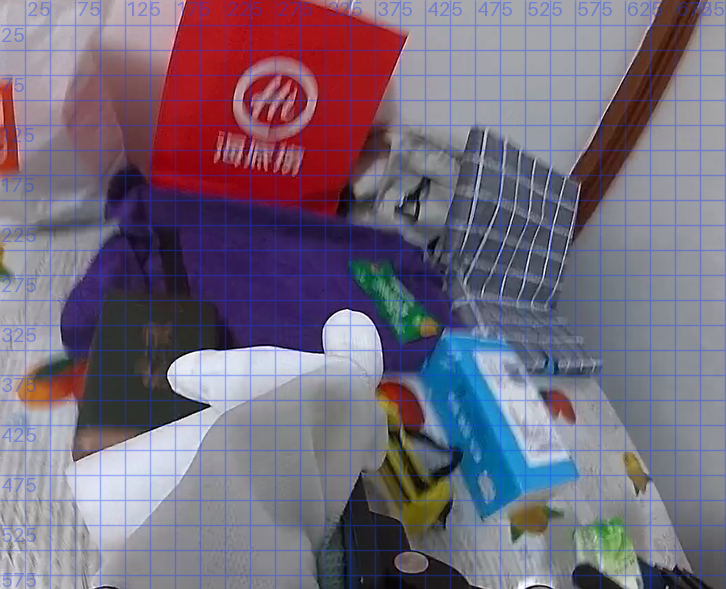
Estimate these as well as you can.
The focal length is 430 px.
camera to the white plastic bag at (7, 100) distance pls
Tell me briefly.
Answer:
The depth is 0.227 m.
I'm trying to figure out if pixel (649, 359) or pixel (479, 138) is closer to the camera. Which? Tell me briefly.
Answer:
Pixel (479, 138) is nearer the lens.
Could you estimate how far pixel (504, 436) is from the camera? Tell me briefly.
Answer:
The camera is 0.299 m from pixel (504, 436).
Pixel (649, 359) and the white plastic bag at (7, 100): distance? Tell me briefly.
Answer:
Just about 0.908 m.
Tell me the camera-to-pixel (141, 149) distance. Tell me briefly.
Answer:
I'd estimate 0.461 m.
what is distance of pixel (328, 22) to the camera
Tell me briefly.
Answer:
It's 0.371 m away.
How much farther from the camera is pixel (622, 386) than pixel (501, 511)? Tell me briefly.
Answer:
The gap is 0.374 m.
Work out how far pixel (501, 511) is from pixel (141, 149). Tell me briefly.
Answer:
Somewhere around 0.547 m.
